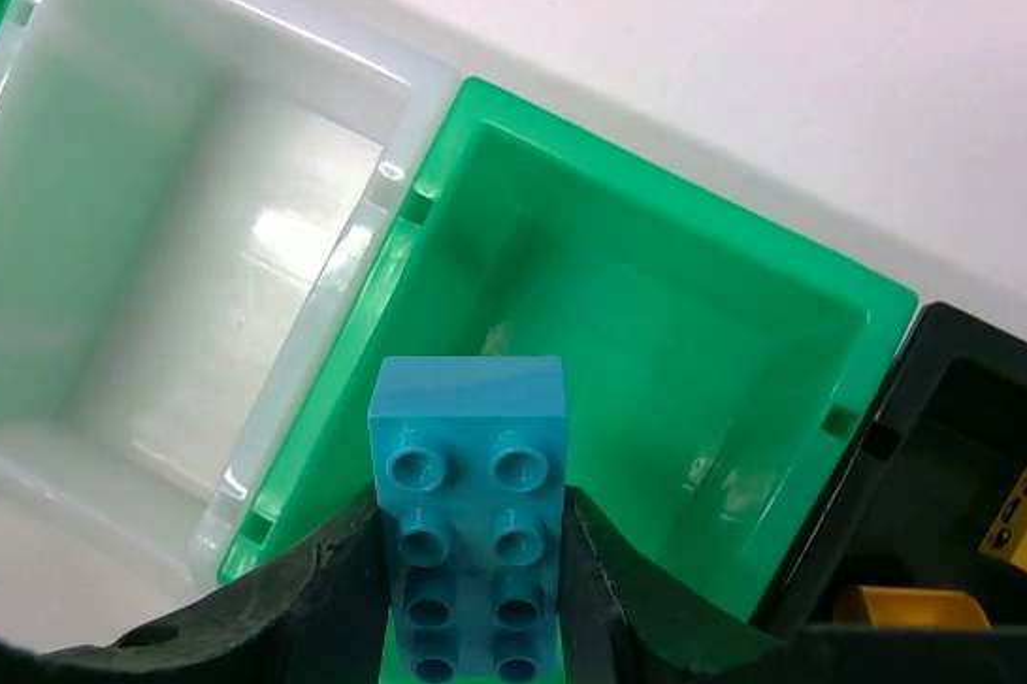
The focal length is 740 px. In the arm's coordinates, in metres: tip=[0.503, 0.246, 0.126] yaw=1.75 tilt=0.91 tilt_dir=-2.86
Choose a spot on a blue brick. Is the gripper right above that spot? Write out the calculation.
Blue brick: pixel (468, 528)
Spot straight below the gripper: (475, 502)
Gap right in the image ≈ 0.003 m
Gap up in the image ≈ -0.003 m
Image right, in the arm's axes = (cos(yaw), sin(yaw)) = (cos(1.75), sin(1.75)) = (-0.178, 0.984)
Image up, in the arm's axes = (-sin(yaw), cos(yaw)) = (-0.984, -0.178)
Move = gap right * image right + gap up * image up = 0.003 * (-0.178, 0.984) + (-0.003) * (-0.984, -0.178) = (0.002, 0.003) m
Target = tip + move = (0.503, 0.246) + (0.002, 0.003) = (0.505, 0.249) m
Distance to move = sqrt(0.002^2 + 0.003^2) = 0.004 m
Lined up (within 0.02 m)? 0.004 < 0.02, so yes
